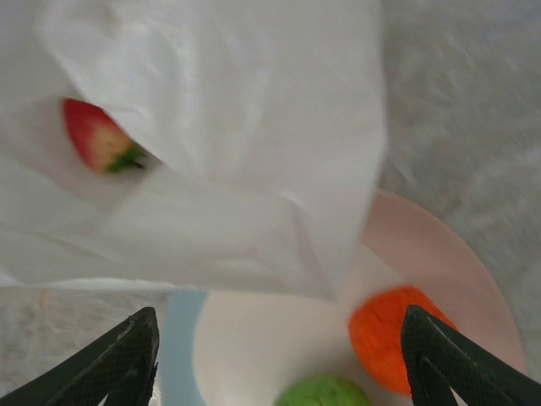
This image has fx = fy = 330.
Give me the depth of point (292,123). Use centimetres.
about 15.3 cm
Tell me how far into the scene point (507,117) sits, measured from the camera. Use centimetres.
about 26.7 cm
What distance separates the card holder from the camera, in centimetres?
not in this picture
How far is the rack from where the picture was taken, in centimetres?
not in view
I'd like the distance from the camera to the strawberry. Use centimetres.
about 27.0 cm
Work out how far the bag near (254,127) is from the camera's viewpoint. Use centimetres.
about 14.6 cm
